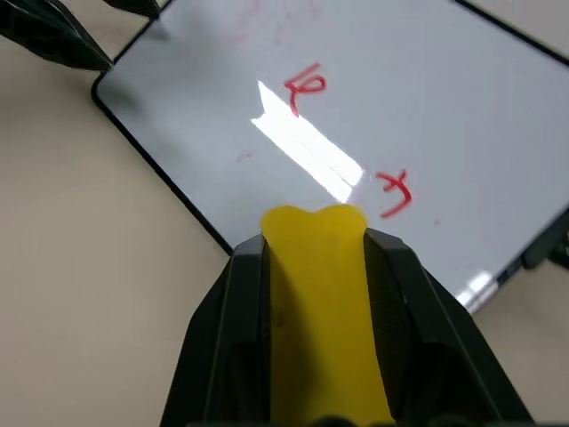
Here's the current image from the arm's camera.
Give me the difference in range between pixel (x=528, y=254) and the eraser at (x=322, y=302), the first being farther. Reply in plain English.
The offset in depth of pixel (x=528, y=254) relative to the eraser at (x=322, y=302) is 7.6 cm.

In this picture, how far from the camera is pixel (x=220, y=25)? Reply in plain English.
Pixel (x=220, y=25) lies at roughly 23.2 cm from the camera.

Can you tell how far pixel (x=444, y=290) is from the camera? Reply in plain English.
Looking through the camera, pixel (x=444, y=290) is about 7.1 cm away.

